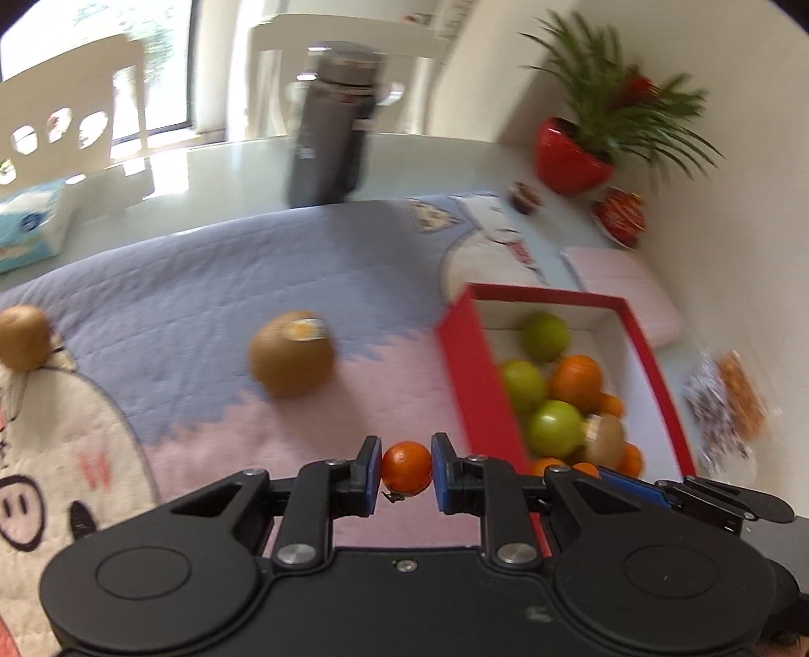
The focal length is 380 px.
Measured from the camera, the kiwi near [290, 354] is 246 mm away.
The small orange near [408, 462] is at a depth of 122 mm.
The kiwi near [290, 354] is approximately 62 mm in width.
